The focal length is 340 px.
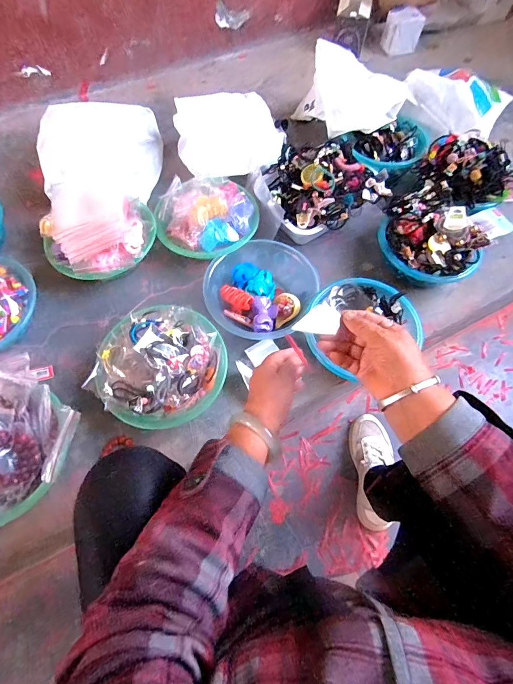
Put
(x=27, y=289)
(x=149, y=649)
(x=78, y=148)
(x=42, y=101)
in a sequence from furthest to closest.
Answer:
(x=42, y=101), (x=78, y=148), (x=27, y=289), (x=149, y=649)

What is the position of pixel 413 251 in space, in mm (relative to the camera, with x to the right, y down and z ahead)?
(348, -199, 742)

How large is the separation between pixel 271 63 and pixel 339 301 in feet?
3.727

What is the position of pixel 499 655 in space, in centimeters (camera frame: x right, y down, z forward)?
(17.0, 21.9, 23.4)

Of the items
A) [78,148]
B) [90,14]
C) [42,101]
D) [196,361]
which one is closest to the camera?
[196,361]

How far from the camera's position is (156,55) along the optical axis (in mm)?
1116

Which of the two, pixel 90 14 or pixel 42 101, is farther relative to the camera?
pixel 42 101

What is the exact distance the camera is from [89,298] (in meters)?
0.784

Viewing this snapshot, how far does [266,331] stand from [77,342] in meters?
0.411

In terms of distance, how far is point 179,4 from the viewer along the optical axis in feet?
3.450

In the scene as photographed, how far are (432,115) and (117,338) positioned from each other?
1016 mm

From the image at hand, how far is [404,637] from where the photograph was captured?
22.7cm

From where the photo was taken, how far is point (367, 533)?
2.439 feet

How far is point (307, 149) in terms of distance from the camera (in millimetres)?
807

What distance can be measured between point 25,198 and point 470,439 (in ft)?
3.744

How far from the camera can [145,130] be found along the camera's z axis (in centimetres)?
94.0

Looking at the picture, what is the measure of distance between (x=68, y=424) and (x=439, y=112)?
46.30 inches

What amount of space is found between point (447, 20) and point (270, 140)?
1.226 m

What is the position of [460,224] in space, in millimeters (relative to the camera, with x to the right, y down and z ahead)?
(431, -248, 710)

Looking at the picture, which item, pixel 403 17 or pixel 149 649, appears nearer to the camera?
pixel 149 649

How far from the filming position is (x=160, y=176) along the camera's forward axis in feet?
3.014

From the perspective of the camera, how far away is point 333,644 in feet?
0.747

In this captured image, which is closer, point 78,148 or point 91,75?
point 78,148
